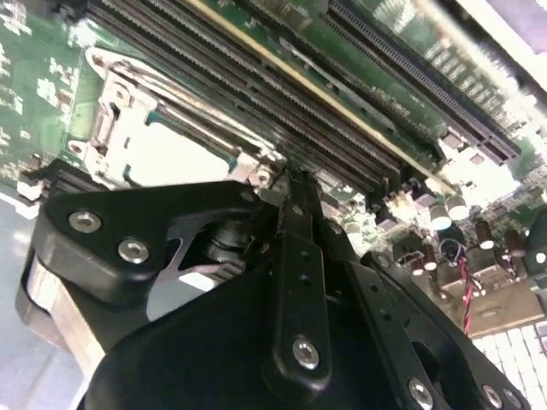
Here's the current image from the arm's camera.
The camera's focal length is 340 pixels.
Prompt: is the camera less than 7.3cm away from the cover located at (114,129)
1. No
2. Yes
Response: 1. No

Prompt: Which of the spot at (449,372) or the spot at (529,161) is the shorter distance from the camera?
1. the spot at (529,161)
2. the spot at (449,372)
Response: 2. the spot at (449,372)

Prompt: The cover located at (114,129) to the bright cpu located at (179,157), how far?
1. 4.3cm
2. 3.0cm
Response: 2. 3.0cm

Prompt: What's the distance to the spot at (119,130) from the camera position?
1. 14.8cm
2. 4.8cm
3. 10.2cm
4. 7.0cm
Response: 1. 14.8cm

Prompt: How far back is the spot at (14,284) relative to the spot at (229,252), as seen by the camera?
1. 25.5cm
2. 12.9cm
3. 6.6cm
Response: 3. 6.6cm

Prompt: From where this photo was taken, how far away is the bright cpu located at (179,157)?
1. 8.3cm
2. 27.8cm
3. 15.2cm
Response: 3. 15.2cm

Prompt: Camera-to-spot at (322,116) range?
1. 6.1cm
2. 13.2cm
3. 28.5cm
Response: 2. 13.2cm

